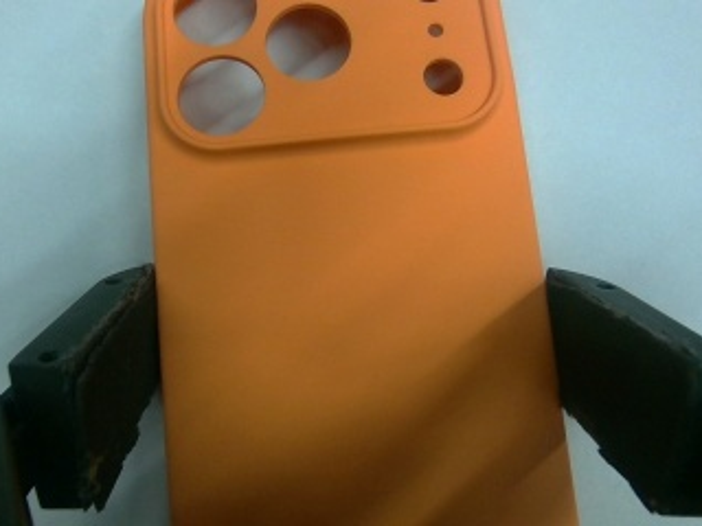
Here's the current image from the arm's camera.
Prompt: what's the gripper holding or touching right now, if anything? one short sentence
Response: The gripper's jaws are on either side of an orange phone case, apparently gripping it.

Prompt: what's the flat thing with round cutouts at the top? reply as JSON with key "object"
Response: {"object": "phone case"}

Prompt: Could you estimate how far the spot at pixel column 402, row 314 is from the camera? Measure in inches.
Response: Maybe 3.3 inches.

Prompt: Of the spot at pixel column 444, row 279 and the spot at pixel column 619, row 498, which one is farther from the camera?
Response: It's the spot at pixel column 619, row 498.

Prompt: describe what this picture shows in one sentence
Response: An orange phone case with camera cutouts sits between two dark, worn gripper jaws above a pale, plain surface.

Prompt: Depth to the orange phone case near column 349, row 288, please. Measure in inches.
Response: Somewhere near 3.2 inches.

